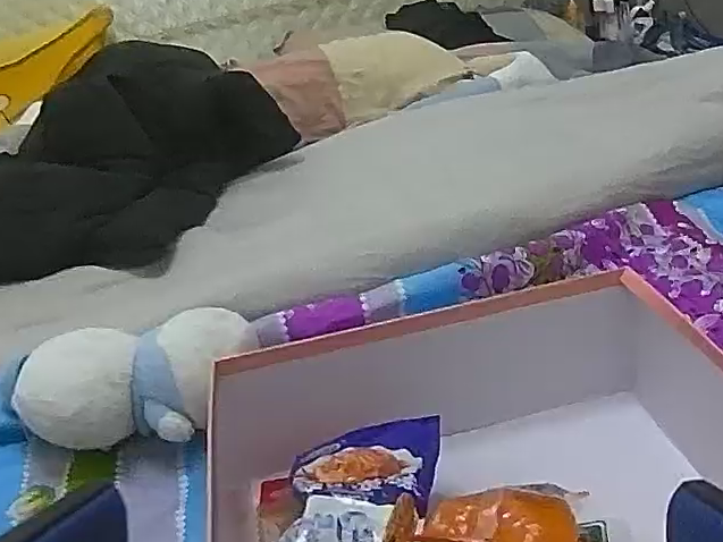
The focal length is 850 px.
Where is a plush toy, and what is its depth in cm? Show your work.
Location: (91, 387)
Endpoints: (128, 333), (146, 434)
Apparent size = √((146 - 128)² + (434 - 333)²) = 103 px
Actual size ≈ 8.9 cm
Distance = focal length × actual size / apparent size = 850 × 8.9 / 103 = 73.4 cm
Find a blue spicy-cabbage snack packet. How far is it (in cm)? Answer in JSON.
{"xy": [362, 484], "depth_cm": 55.1}
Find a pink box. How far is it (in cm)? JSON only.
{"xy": [589, 387], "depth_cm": 69.0}
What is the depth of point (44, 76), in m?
1.819
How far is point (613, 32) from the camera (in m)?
2.164
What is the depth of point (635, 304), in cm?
64.6
